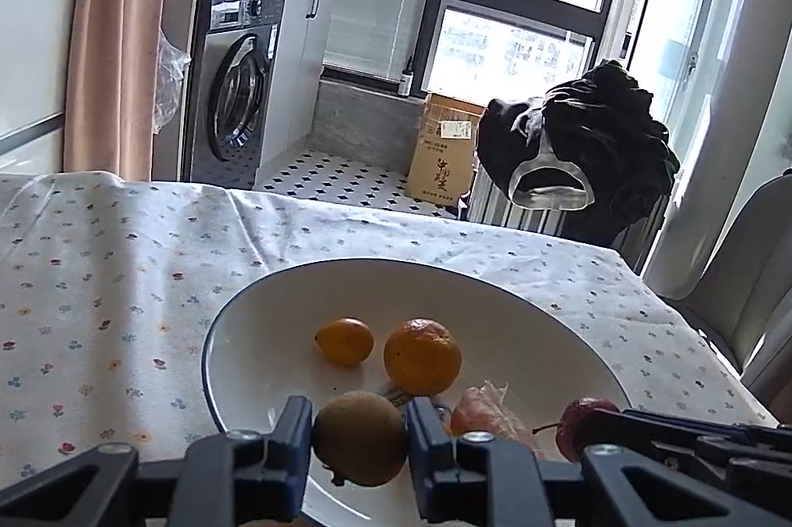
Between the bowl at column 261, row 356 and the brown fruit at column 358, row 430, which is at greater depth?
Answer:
The bowl.
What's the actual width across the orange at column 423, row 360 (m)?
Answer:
Roughly 0.037 metres.
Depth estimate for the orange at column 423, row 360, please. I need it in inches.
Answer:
Roughly 11.3 inches.
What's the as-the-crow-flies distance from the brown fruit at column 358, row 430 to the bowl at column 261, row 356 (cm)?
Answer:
Roughly 15.6 centimetres.
